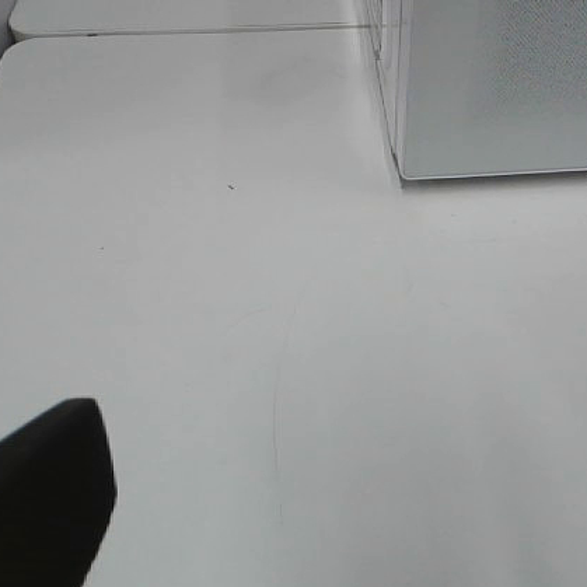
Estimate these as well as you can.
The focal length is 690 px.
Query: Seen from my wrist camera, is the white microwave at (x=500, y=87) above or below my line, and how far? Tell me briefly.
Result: Roughly 4.4 centimetres up.
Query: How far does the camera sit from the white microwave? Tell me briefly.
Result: The camera is 46.7 centimetres from the white microwave.
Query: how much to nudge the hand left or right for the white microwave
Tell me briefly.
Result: Looks like 8.6 centimetres to the right.
